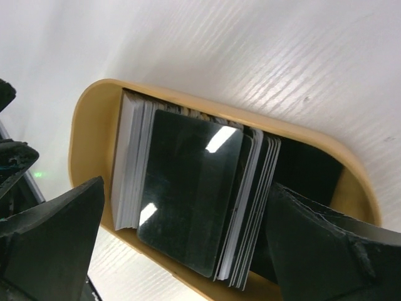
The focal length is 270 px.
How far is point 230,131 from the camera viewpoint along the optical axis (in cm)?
13.3

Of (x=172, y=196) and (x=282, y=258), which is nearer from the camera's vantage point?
(x=282, y=258)

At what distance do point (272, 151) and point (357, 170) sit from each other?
0.037 metres

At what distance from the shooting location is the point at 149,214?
0.165 m

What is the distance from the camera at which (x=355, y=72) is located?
0.139m

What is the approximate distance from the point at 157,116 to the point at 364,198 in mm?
111

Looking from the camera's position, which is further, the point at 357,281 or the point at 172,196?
the point at 172,196

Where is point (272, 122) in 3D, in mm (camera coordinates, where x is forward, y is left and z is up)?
(141, -37, 14)

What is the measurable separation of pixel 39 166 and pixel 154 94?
22.1 cm

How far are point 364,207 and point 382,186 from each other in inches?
0.70

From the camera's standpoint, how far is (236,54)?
167 millimetres

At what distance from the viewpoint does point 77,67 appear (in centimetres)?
24.2

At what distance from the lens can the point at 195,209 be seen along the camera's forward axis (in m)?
0.149

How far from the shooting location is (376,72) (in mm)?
135

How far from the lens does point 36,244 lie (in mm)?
78

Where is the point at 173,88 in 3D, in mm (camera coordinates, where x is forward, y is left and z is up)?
(193, 20, 44)

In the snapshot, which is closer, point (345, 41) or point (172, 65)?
point (345, 41)
